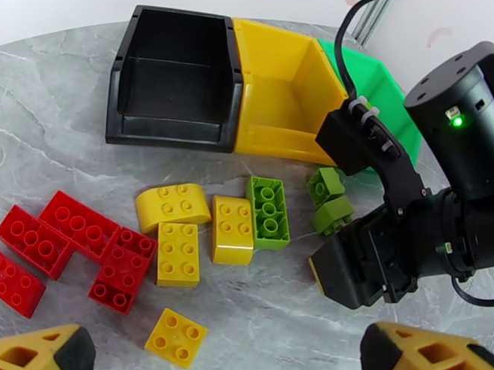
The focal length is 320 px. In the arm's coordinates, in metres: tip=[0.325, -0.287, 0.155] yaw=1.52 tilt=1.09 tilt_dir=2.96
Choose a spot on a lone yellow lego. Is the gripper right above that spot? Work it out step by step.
Lone yellow lego: pixel (175, 338)
Where the gripper would land: (186, 360)
Offset right in the picture ≈ -0.008 m
Offset up in the picture ≈ 0.015 m
Picture right, in the arm's axes = (cos(yaw), sin(yaw)) = (cos(1.52), sin(1.52)) = (0.051, 0.999)
Picture up, in the arm's axes = (-sin(yaw), cos(yaw)) = (-0.999, 0.051)
Move = offset right × picture right + offset up × picture up = -0.008 × (0.051, 0.999) + 0.015 × (-0.999, 0.051) = (-0.015, -0.007) m
Target = tip + move = (0.325, -0.287) + (-0.015, -0.007) = (0.310, -0.294) m
Length of the move = √((-0.015)² + (-0.007)²) = 0.017 m
Lined up (within 0.02 m)? 0.017 < 0.02, so yes
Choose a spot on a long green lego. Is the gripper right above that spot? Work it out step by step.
Long green lego: pixel (269, 212)
Where the gripper would land: (186, 360)
Offset right in the picture ≈ 0.071 m
Offset up in the picture ≈ 0.134 m
Picture right, in the arm's axes = (cos(yaw), sin(yaw)) = (cos(1.52), sin(1.52)) = (0.051, 0.999)
Picture up, in the arm's axes = (-sin(yaw), cos(yaw)) = (-0.999, 0.051)
Move = offset right × picture right + offset up × picture up = 0.071 × (0.051, 0.999) + 0.134 × (-0.999, 0.051) = (-0.130, 0.078) m
Target = tip + move = (0.325, -0.287) + (-0.130, 0.078) = (0.195, -0.209) m
Length of the move = √((-0.130)² + 0.078²) = 0.152 m
Lined up (within 0.02 m)? 0.152 ≥ 0.02, so no
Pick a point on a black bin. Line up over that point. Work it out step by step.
Black bin: pixel (173, 78)
Where the gripper would land: (186, 360)
Offset right in the picture ≈ -0.035 m
Offset up in the picture ≈ 0.312 m
Picture right, in the arm's axes = (cos(yaw), sin(yaw)) = (cos(1.52), sin(1.52)) = (0.051, 0.999)
Picture up, in the arm's axes = (-sin(yaw), cos(yaw)) = (-0.999, 0.051)
Move = offset right × picture right + offset up × picture up = -0.035 × (0.051, 0.999) + 0.312 × (-0.999, 0.051) = (-0.313, -0.019) m
Target = tip + move = (0.325, -0.287) + (-0.313, -0.019) = (0.012, -0.306) m
Length of the move = √((-0.313)² + (-0.019)²) = 0.314 m
Lined up to begin with (within 0.02 m)? 0.314 ≥ 0.02, so no
